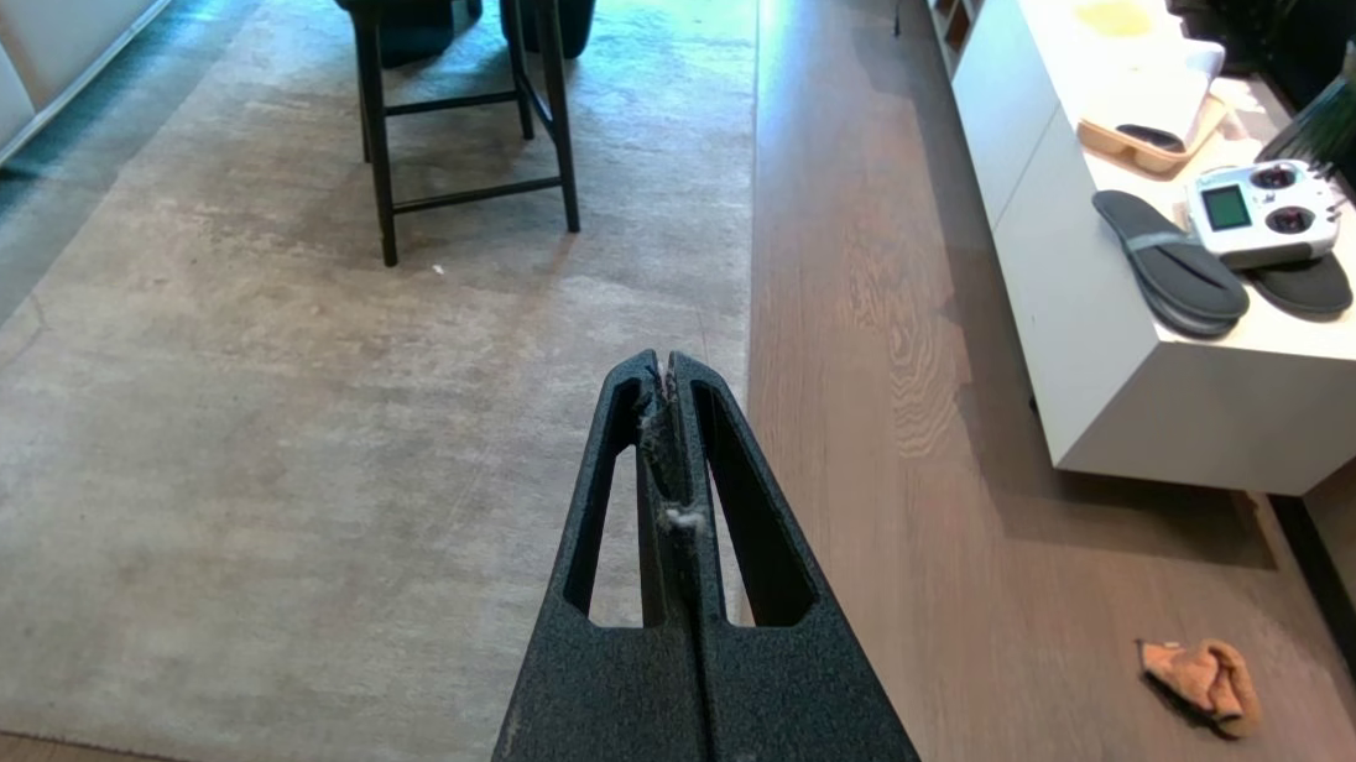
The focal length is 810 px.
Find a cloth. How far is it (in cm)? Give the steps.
Pixel: (1205, 683)
Edges: (1182, 702), (1229, 645)
Apparent size = sqrt((1229 - 1182)^2 + (702 - 645)^2) = 74 px
Actual size ≈ 10.5 cm
Depth = focal length * actual size / apparent size = 810 * 10.5 / 74 = 114.9 cm
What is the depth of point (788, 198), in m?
1.85
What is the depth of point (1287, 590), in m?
1.25
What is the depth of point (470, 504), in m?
1.32
